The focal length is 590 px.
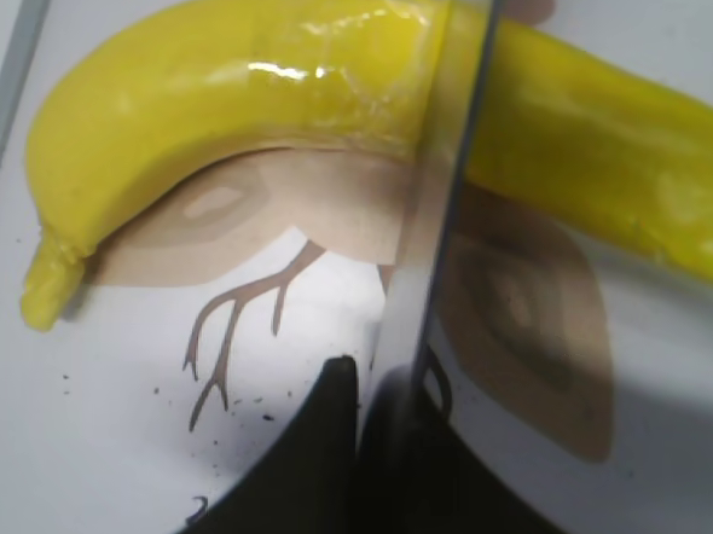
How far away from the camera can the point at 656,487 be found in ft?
0.442

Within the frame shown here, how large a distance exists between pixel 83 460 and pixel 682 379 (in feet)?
0.476

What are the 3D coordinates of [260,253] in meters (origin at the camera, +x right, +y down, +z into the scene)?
(-0.024, -0.003, 0.145)

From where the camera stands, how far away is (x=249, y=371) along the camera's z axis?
14.7 centimetres

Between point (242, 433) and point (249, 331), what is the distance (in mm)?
25

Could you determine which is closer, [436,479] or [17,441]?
[436,479]

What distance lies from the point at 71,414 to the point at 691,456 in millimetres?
148

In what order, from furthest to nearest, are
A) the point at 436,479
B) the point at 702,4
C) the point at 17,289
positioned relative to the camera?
the point at 17,289 → the point at 702,4 → the point at 436,479

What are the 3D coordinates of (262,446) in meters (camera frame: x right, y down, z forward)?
(-0.023, 0.044, 0.147)

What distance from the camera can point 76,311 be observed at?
0.152 m

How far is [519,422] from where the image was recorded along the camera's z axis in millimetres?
138

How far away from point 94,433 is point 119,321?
0.096ft

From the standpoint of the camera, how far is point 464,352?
0.139 meters

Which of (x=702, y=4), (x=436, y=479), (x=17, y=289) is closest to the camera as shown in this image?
(x=436, y=479)

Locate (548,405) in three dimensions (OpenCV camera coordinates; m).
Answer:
(0.044, 0.031, 0.137)

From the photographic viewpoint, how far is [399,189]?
14.0cm

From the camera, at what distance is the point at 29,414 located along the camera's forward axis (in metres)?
0.156

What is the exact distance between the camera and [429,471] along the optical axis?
8.0cm

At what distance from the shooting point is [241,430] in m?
0.148

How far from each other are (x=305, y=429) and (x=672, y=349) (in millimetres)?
89

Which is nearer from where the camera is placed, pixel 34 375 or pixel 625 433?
pixel 625 433

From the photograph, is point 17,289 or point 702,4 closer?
point 702,4
